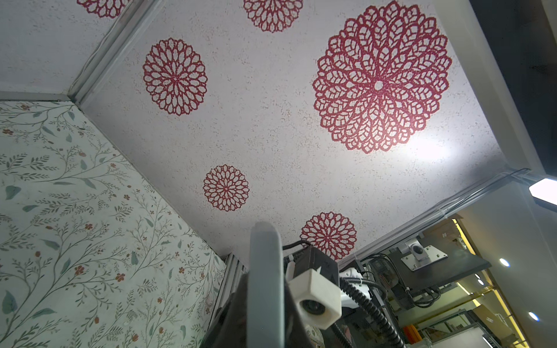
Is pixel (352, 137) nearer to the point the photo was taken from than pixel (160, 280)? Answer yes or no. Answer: No
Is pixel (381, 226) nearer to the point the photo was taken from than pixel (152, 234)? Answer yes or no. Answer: No
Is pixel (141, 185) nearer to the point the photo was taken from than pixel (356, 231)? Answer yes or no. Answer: Yes
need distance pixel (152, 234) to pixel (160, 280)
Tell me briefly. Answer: roughly 12.1 cm
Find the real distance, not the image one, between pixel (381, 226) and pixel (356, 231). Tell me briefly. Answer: My estimate is 8.8 cm.
